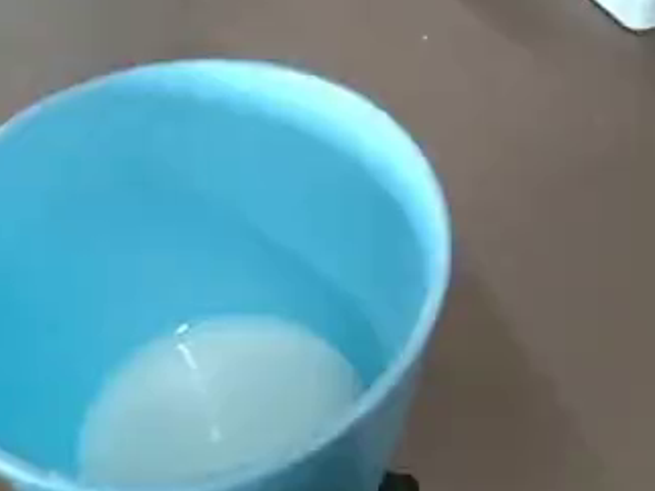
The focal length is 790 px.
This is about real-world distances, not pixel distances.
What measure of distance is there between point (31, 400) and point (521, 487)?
0.332 feet

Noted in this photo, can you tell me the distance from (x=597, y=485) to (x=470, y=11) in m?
0.190

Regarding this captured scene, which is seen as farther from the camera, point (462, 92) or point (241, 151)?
point (462, 92)

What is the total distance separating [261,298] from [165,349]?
0.077 ft

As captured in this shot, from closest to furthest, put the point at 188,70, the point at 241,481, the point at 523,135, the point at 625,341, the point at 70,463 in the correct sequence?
the point at 241,481, the point at 188,70, the point at 70,463, the point at 625,341, the point at 523,135

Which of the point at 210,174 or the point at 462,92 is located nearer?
the point at 210,174

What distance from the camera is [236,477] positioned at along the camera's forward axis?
0.083 m

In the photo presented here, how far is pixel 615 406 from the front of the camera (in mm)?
181

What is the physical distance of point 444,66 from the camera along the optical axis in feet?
0.903

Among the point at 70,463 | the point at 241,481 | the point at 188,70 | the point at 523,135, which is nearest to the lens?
the point at 241,481

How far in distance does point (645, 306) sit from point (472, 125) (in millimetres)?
81

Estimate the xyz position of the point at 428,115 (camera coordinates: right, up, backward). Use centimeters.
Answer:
(3.2, 4.2, -25.7)

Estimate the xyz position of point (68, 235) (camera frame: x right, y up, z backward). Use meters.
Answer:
(-0.046, 0.002, -0.136)

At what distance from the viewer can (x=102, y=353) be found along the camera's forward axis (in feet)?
0.509

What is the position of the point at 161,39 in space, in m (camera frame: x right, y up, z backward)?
(-0.065, 0.080, -0.302)

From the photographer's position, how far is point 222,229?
14.9 centimetres

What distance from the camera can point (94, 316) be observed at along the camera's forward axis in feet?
0.491

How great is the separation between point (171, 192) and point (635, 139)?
0.521ft

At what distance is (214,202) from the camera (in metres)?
0.145

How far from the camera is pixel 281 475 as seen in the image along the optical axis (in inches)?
3.42

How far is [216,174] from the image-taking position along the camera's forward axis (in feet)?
0.458
